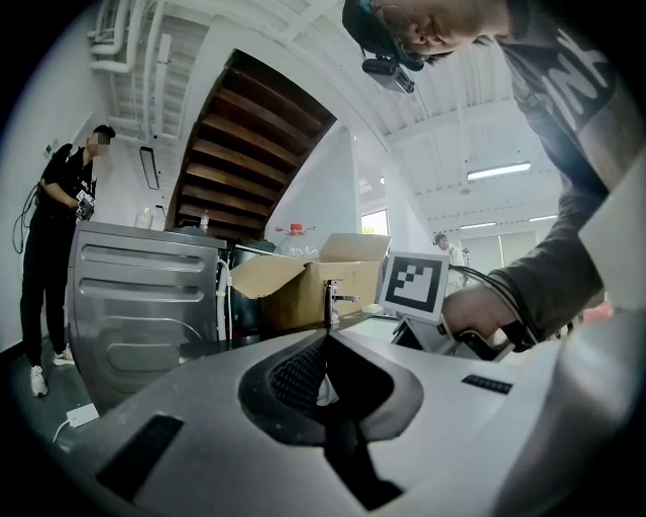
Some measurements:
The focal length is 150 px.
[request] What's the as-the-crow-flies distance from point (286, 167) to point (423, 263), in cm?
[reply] 203
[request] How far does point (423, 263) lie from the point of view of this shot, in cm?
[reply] 15
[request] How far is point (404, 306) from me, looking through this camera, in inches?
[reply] 6
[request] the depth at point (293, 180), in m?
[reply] 2.02
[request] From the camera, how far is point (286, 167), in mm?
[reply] 1722
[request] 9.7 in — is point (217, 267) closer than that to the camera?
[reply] no
